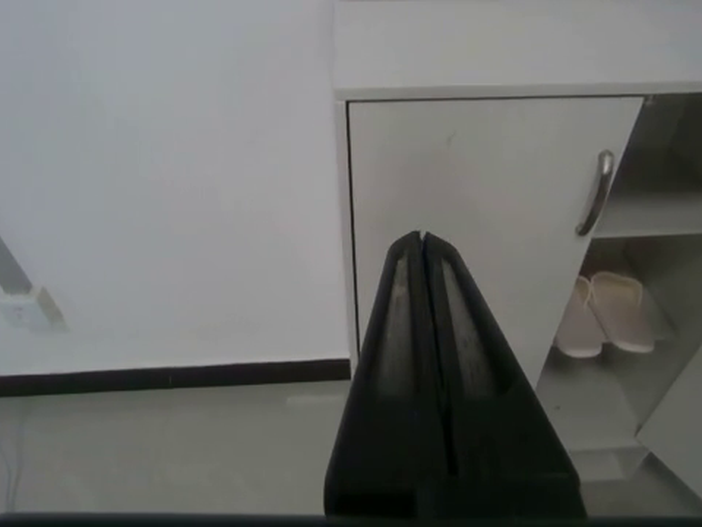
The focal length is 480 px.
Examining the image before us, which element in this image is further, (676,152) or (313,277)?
(313,277)

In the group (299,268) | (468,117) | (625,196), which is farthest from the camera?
(299,268)

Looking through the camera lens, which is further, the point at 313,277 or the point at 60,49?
the point at 313,277

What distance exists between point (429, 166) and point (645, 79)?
0.170 m

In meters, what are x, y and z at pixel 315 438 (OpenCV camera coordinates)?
(-0.066, 0.329, 0.901)

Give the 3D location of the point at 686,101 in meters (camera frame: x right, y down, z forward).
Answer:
(0.456, -0.220, 0.619)

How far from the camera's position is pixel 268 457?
2.898ft

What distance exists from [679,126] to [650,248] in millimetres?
184

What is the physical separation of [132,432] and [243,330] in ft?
0.984

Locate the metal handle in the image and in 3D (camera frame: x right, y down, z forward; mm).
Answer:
(598, 193), at (211, -59, 393)

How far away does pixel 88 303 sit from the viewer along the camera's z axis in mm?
840

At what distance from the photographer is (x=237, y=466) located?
2.876ft

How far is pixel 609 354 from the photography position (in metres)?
0.835

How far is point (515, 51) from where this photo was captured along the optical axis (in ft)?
1.225

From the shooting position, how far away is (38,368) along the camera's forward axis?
37.27 inches

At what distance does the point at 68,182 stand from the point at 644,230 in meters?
0.748

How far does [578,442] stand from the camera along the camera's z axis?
75.2 centimetres

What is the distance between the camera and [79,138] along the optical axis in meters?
0.648
